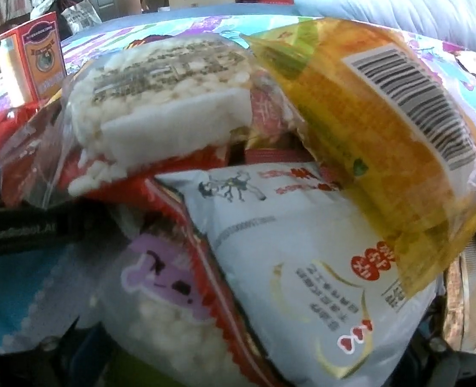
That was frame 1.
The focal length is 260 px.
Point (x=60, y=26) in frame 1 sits 1321 mm from the camera.
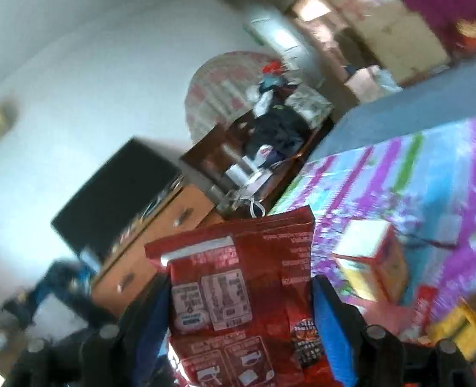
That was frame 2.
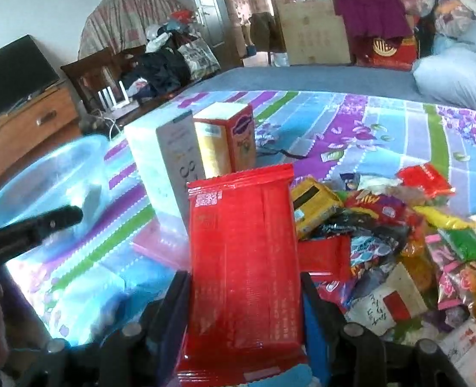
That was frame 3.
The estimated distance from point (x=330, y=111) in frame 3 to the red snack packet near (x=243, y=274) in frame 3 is 673 mm.
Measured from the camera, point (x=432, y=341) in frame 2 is 225 mm away.
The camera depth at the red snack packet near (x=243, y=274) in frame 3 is 110 mm.
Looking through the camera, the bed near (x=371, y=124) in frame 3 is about 573 mm away.
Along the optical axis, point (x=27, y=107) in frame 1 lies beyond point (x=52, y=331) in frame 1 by 94 mm.
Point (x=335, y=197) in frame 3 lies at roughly 311 mm from the camera.
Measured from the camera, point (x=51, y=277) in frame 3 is 352 mm away.
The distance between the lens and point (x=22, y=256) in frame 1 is 119 mm.
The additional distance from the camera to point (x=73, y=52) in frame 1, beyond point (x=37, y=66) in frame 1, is 316 mm.
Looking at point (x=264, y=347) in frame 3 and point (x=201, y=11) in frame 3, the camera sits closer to point (x=264, y=347) in frame 3.
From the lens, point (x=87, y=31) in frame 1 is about 901 mm away.
